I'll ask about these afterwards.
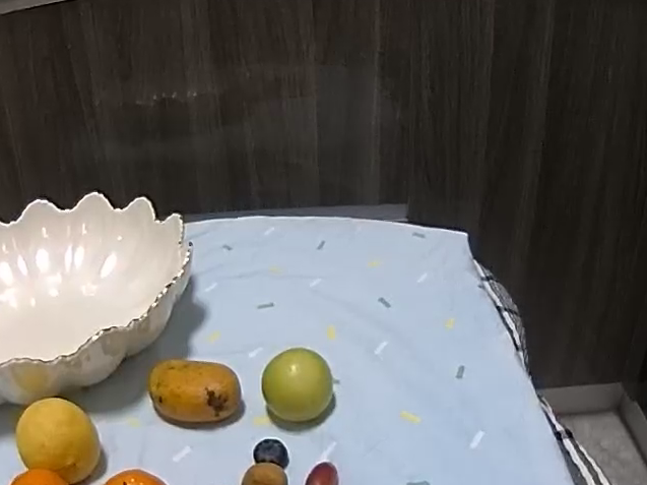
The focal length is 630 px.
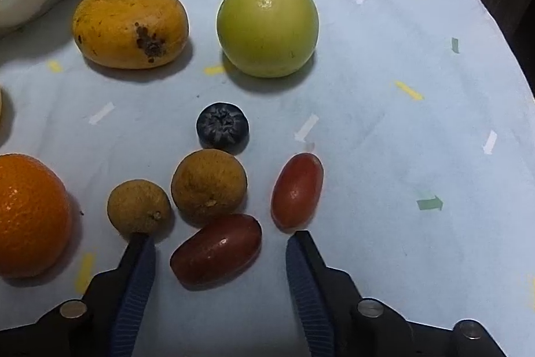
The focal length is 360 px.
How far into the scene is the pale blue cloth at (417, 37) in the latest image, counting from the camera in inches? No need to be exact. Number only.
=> 7
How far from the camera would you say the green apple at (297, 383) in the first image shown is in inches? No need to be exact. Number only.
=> 16
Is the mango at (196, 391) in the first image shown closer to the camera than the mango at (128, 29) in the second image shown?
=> no
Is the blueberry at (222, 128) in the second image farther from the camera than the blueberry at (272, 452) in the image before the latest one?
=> no
